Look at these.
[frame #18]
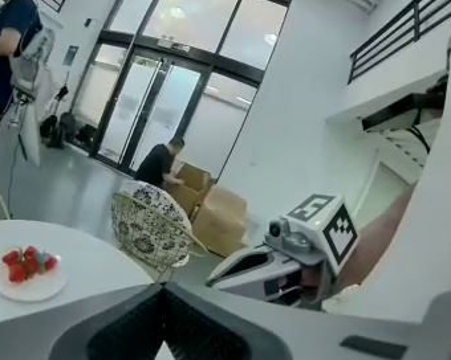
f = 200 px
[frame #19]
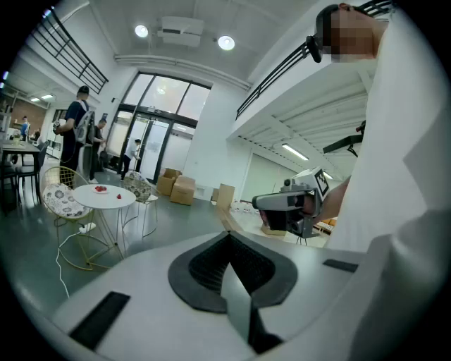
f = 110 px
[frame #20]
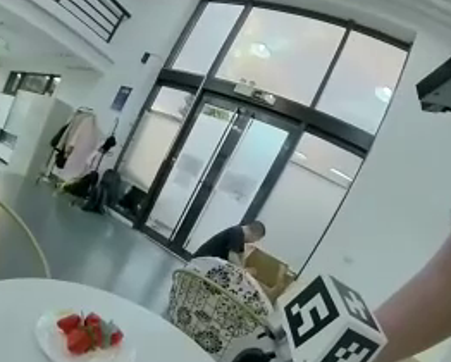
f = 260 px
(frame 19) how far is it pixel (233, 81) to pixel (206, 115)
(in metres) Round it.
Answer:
Roughly 1.9 m
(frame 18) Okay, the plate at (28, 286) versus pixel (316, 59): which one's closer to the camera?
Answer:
The plate at (28, 286)
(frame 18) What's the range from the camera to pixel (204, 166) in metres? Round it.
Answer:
Roughly 3.6 m
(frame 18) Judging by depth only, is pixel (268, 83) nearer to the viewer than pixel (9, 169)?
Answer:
No
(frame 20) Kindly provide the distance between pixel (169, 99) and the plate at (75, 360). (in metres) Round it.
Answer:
Roughly 4.7 m
